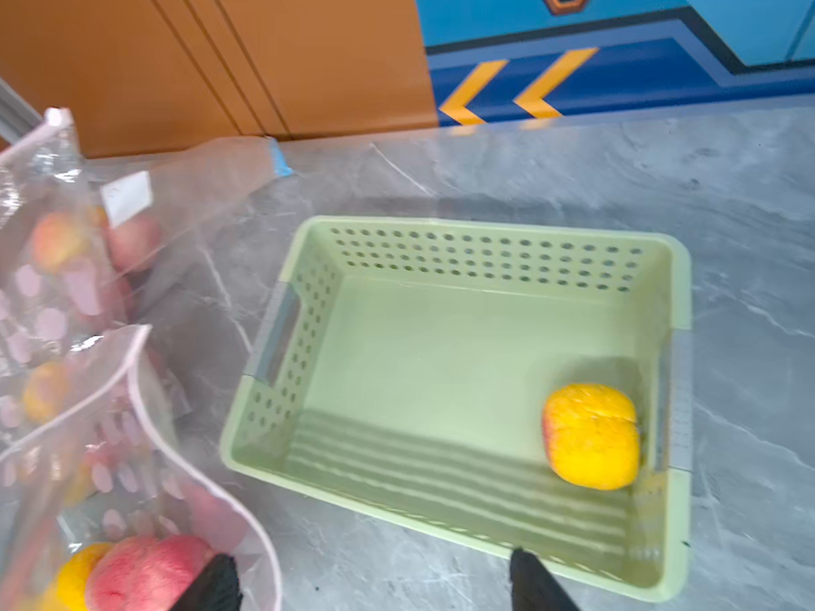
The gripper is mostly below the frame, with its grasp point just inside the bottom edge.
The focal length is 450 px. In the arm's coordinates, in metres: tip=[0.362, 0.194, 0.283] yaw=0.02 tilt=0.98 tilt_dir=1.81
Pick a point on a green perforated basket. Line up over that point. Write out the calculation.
Green perforated basket: at (675, 291)
Where the gripper would land: (487, 578)
Offset right in the image ≈ 0.139 m
Offset up in the image ≈ 0.151 m
Image right, in the arm's axes = (cos(yaw), sin(yaw)) = (cos(0.02), sin(0.02)) = (1.000, 0.020)
Image up, in the arm's axes = (-sin(yaw), cos(yaw)) = (-0.020, 1.000)
Move = offset right × image right + offset up × image up = 0.139 × (1.000, 0.020) + 0.151 × (-0.020, 1.000) = (0.136, 0.154) m
Goal = tip + move = (0.362, 0.194) + (0.136, 0.154) = (0.498, 0.348) m
Length of the move = √(0.136² + 0.154²) = 0.205 m
Lined up already (within 0.02 m)? 0.205 ≥ 0.02, so no
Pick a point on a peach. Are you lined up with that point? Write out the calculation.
Peach: at (591, 438)
Where the gripper would land: (487, 578)
Offset right in the image ≈ 0.079 m
Offset up in the image ≈ 0.076 m
Image right, in the arm's axes = (cos(yaw), sin(yaw)) = (cos(0.02), sin(0.02)) = (1.000, 0.020)
Image up, in the arm's axes = (-sin(yaw), cos(yaw)) = (-0.020, 1.000)
Move = offset right × image right + offset up × image up = 0.079 × (1.000, 0.020) + 0.076 × (-0.020, 1.000) = (0.077, 0.078) m
Goal = tip + move = (0.362, 0.194) + (0.077, 0.078) = (0.439, 0.272) m
Length of the move = √(0.077² + 0.078²) = 0.110 m
Lined up (within 0.02 m)? 0.110 ≥ 0.02, so no
